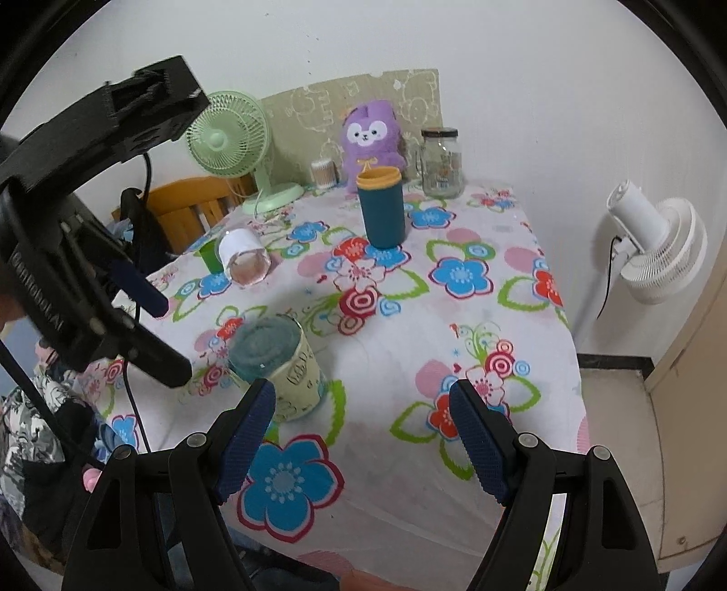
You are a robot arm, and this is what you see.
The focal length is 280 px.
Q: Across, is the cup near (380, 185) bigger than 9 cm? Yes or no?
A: No.
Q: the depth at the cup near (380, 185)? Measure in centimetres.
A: Maybe 32.8 cm.
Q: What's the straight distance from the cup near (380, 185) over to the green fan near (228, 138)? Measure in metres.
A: About 0.381 m apart.
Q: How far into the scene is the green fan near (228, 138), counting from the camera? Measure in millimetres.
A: Close to 453 mm.
